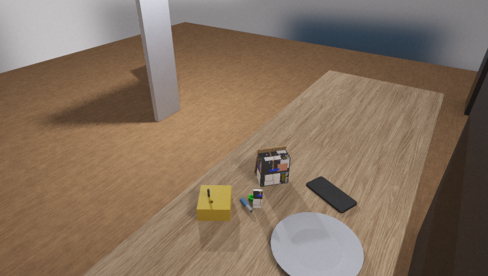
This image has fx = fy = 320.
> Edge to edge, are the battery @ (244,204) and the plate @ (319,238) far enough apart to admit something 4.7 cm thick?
yep
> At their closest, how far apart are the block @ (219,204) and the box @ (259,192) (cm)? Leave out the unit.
5.9
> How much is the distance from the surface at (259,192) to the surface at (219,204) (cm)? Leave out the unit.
10.7
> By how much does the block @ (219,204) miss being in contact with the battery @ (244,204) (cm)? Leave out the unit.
2.3
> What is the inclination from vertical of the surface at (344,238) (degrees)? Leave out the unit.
75
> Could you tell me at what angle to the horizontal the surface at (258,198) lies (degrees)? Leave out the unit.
90
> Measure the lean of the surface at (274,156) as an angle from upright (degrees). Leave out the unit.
90
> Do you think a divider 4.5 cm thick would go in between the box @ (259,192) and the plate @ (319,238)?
yep
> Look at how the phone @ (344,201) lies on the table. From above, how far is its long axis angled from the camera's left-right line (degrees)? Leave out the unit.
56
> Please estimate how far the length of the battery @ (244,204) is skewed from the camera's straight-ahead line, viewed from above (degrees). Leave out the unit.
31
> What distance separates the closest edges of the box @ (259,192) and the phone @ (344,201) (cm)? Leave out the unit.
15.7
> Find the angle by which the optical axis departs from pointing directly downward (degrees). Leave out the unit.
58
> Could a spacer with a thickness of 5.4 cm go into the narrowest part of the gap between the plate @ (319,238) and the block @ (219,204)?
yep
